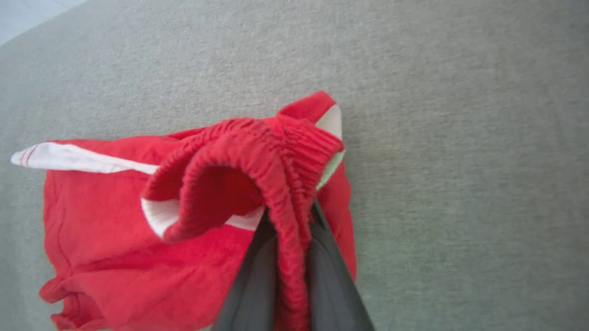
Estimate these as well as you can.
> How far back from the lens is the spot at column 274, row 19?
Close to 184 mm.
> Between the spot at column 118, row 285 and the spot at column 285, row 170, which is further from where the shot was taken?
the spot at column 118, row 285
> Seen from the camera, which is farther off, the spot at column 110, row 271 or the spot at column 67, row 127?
The spot at column 67, row 127 is the more distant one.
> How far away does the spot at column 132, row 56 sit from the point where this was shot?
About 218 mm from the camera.
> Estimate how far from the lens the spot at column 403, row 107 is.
The camera is 138 mm from the spot at column 403, row 107.
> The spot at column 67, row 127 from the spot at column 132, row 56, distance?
Best guess: 93 mm.
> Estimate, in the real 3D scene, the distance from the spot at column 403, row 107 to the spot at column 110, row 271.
Close to 218 mm.
